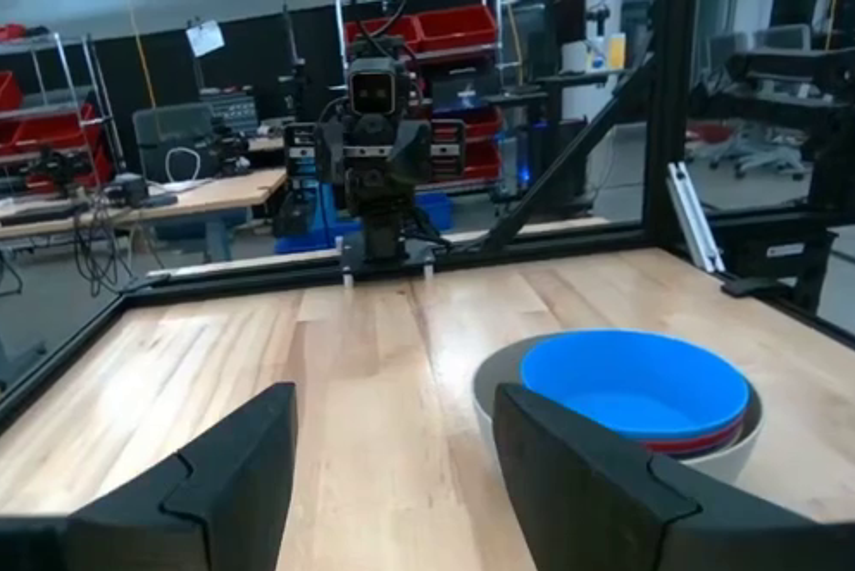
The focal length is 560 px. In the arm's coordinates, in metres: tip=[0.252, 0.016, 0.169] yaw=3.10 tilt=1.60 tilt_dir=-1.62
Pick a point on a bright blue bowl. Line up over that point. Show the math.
Bright blue bowl: at (633, 389)
Going straight down, the gripper lands: below the image
Offset right in the image ~ 0.163 m
Offset up in the image ~ 0.233 m
Image right, in the arm's axes = (cos(yaw), sin(yaw)) = (cos(3.10), sin(3.10)) = (-0.999, 0.042)
Image up, in the arm's axes = (-sin(yaw), cos(yaw)) = (-0.042, -0.999)
Move = offset right * image right + offset up * image up = 0.163 * (-0.999, 0.042) + 0.233 * (-0.042, -0.999) = (-0.173, -0.226) m
Target = tip + move = (0.252, 0.016) + (-0.173, -0.226) = (0.079, -0.210) m
Length of the move = sqrt((-0.173)**2 + (-0.226)**2) = 0.285 m
Lined up already (within 0.02 m)? 0.285 >= 0.02, so no
